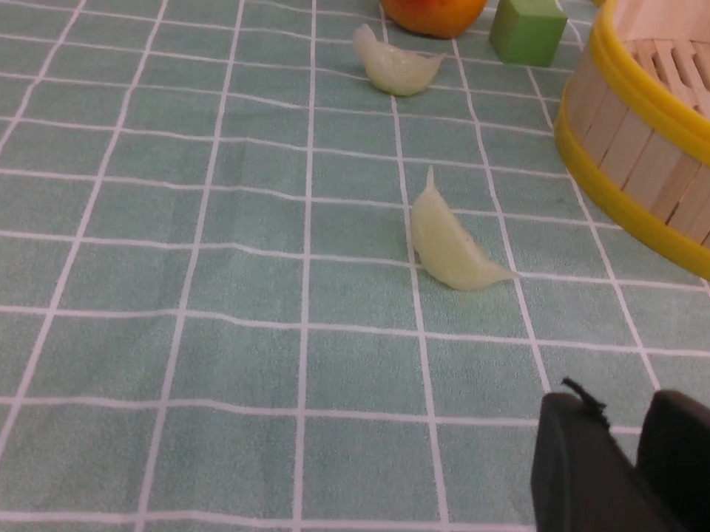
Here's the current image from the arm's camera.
Pixel (18, 240) has a depth from the camera of 27.7 centimeters.
The distance from the camera to pixel (225, 371) comes out to 24.5 centimeters.
The estimated depth of pixel (478, 106) from the camera is 40.2 centimeters.
Measured point to point, pixel (37, 451) and pixel (478, 106) are 30.0 centimeters apart.
